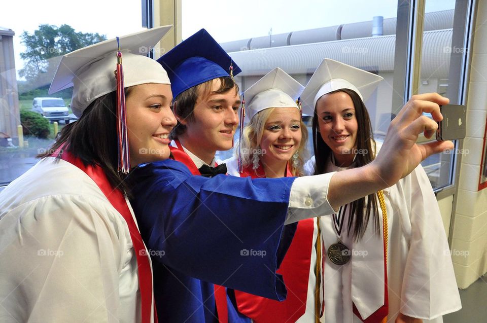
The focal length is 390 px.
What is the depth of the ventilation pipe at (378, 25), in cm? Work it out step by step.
Edges: (378, 16), (377, 36)
Actual span ≈ 15.6 cm
Span in the image = √((378 - 377)² + (36 - 16)²) = 20 px
Distance = focal length · actual span / span in the image = 390 · 15.6 / 20 = 304.2 cm
